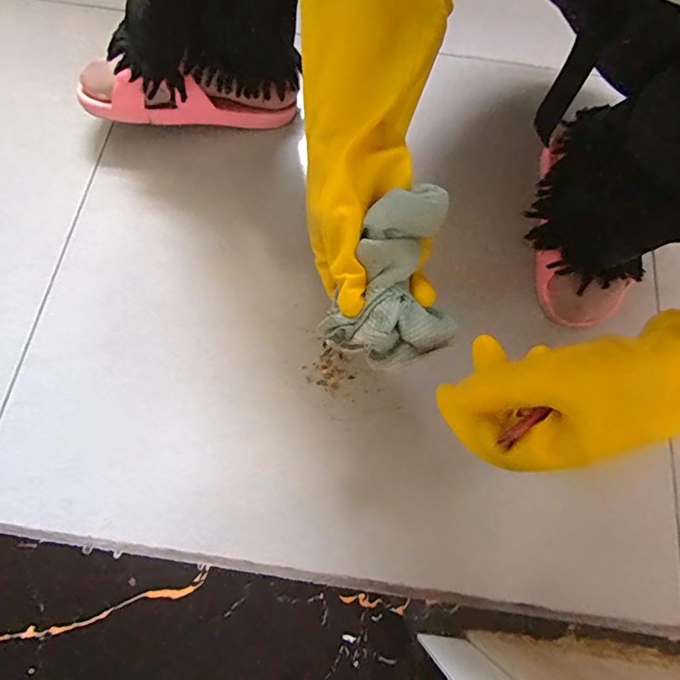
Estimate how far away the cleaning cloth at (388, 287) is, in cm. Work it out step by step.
Edges: (389, 191), (389, 366)
Physical size ≈ 12.0 cm
Size in pixels = 366 − 191 = 175 px
Focal length ≈ 480 px
Distance from the camera = focal length × physical size ÷ size in pixels = 480 × 12.0 ÷ 175 = 32.9 cm
